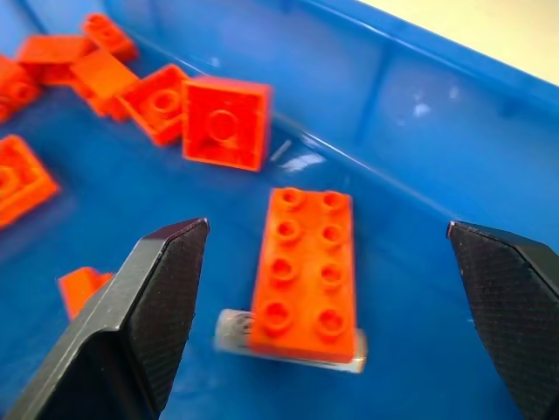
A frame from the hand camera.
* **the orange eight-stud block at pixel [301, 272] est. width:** 0.033 m.
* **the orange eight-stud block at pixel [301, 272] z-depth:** 0.120 m.
